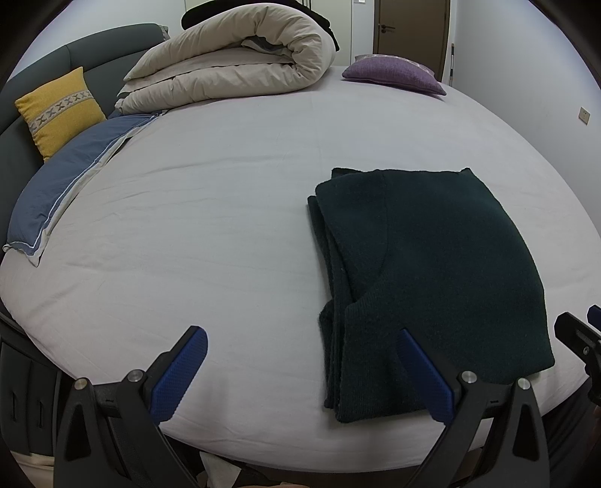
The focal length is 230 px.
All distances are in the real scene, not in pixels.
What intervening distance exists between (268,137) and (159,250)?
0.283m

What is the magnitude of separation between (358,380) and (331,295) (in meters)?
0.082

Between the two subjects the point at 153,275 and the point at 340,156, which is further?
the point at 340,156

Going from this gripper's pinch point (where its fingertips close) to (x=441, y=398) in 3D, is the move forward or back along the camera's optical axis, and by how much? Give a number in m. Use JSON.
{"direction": "back", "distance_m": 0.071}

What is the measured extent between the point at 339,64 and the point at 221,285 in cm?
227.6

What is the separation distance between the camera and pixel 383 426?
0.429 feet

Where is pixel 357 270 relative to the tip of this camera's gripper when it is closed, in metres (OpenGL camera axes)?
(0.044, 0.026, -0.043)

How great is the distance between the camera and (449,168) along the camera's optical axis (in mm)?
324

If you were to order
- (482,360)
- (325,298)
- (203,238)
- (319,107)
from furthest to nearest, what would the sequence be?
(319,107) → (203,238) → (325,298) → (482,360)

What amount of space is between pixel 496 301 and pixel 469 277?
0.113 feet

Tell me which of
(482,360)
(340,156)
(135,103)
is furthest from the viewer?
(135,103)

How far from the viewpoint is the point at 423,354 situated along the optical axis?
3.20 inches

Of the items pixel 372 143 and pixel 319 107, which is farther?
pixel 319 107

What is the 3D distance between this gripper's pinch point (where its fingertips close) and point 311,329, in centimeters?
5.7

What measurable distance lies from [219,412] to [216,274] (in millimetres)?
129

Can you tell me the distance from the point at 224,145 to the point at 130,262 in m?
0.272

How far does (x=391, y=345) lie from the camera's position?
14.0cm

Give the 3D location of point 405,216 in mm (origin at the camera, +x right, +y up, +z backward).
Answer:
(96, 39, -195)

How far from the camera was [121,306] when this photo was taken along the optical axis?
193 millimetres

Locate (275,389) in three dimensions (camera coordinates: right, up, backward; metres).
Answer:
(-0.019, -0.099, -0.153)

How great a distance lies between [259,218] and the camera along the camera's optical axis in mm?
258

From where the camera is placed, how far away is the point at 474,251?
0.166m

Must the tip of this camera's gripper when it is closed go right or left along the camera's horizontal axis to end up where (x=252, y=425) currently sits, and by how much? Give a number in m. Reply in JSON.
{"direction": "left", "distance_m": 0.035}

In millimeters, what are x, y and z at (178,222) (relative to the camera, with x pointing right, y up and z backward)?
(-156, 47, -263)

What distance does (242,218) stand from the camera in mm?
259

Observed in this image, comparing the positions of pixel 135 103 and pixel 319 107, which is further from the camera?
pixel 135 103

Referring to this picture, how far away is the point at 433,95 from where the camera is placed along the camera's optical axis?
630 millimetres
